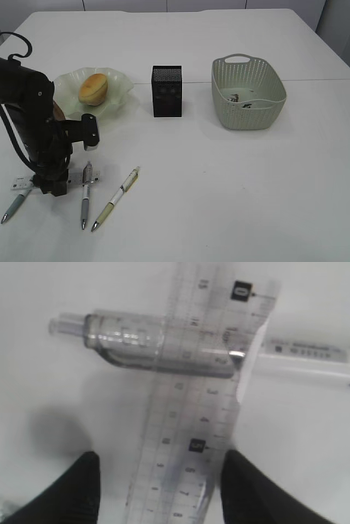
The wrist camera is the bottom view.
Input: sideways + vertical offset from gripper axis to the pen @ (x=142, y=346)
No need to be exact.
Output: 0.01 m left and 0.05 m up
